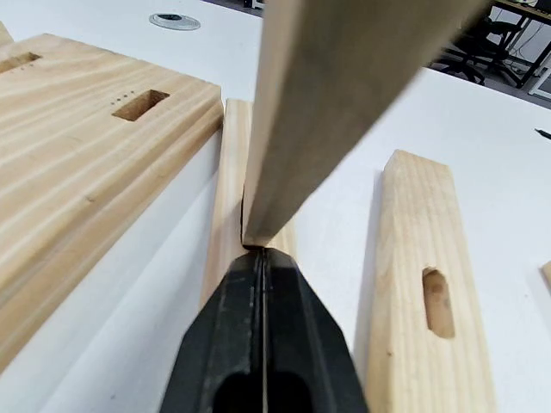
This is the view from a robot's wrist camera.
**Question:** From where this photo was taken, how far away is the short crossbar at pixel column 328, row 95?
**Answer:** Approx. 3.6cm

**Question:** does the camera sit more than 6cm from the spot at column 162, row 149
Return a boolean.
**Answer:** True

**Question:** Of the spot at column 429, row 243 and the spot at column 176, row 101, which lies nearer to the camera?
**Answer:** The spot at column 429, row 243

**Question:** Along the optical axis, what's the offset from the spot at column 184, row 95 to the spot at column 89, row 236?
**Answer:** Approx. -5.8cm

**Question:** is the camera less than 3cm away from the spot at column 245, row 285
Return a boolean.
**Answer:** False

